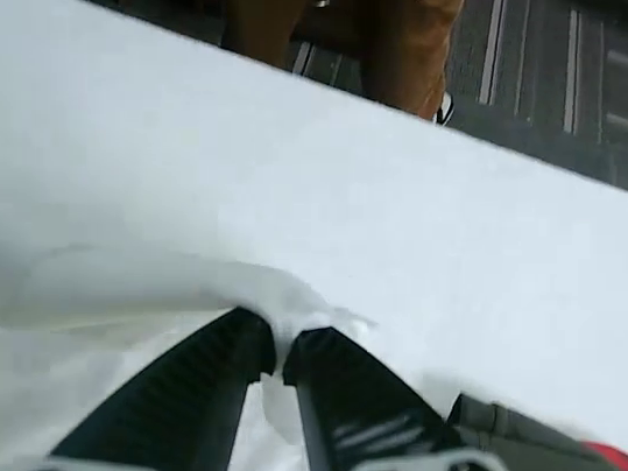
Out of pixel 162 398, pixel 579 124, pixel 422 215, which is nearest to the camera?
pixel 162 398

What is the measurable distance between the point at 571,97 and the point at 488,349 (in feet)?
3.83

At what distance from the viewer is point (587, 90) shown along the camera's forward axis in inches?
51.84

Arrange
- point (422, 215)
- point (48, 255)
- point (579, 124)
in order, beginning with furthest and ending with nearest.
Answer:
point (579, 124) > point (422, 215) > point (48, 255)

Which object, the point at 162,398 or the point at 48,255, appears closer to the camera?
the point at 162,398

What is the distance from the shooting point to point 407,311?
1.093 ft

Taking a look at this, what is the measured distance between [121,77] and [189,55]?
5.1 cm

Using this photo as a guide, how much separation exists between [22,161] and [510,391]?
335mm

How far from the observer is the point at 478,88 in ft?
4.12

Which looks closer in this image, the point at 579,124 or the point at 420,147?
the point at 420,147

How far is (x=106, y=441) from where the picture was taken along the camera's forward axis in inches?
3.32

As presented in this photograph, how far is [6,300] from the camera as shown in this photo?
0.29 m

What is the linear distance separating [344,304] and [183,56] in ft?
0.70

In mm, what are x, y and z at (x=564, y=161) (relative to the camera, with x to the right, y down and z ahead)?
(570, -168, 1214)

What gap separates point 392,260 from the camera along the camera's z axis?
1.130ft

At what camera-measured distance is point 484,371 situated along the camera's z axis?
0.33 metres

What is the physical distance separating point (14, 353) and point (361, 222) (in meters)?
0.22

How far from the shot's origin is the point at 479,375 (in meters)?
0.33

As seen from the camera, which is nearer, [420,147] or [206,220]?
[206,220]

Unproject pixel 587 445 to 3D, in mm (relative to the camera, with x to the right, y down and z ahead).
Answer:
(146, 112, 283)

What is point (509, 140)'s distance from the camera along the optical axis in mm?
1208

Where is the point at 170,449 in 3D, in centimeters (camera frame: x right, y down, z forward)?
(-2.3, 3.4, 8.4)

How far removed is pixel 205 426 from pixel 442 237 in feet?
0.95
